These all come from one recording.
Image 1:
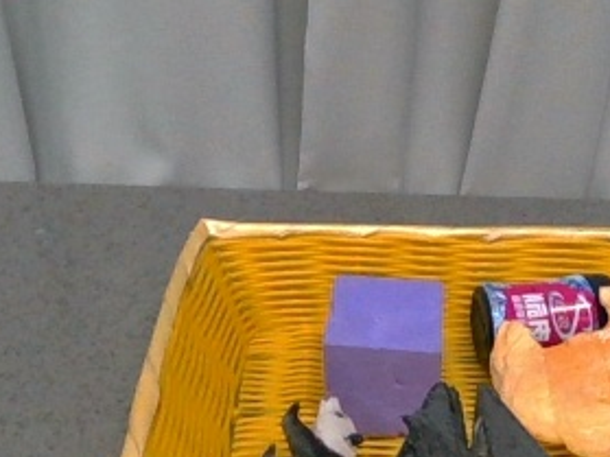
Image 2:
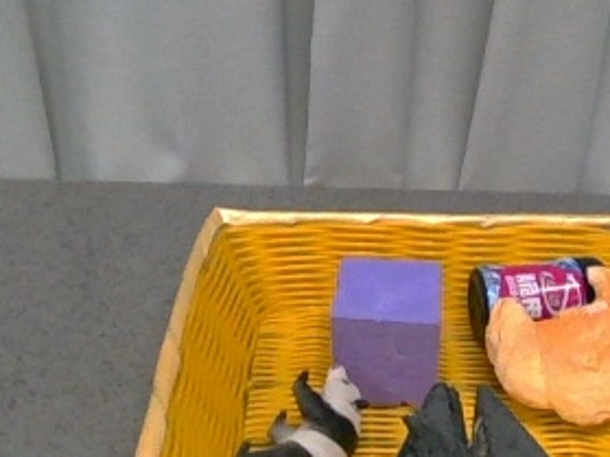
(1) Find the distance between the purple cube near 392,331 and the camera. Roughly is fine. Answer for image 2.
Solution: 444 millimeters
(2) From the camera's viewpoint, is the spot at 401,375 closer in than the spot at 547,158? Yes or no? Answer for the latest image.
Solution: yes
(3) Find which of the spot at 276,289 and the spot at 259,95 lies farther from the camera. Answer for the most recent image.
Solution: the spot at 259,95
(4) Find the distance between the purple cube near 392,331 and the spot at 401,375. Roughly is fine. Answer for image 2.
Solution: 30 millimeters
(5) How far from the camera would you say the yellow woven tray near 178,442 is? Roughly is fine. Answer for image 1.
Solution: 388 millimeters
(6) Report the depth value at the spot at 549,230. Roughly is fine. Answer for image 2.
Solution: 543 millimeters
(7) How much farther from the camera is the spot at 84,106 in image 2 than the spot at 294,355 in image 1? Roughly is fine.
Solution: 189 millimeters
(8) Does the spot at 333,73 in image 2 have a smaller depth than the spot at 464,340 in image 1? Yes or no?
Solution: no
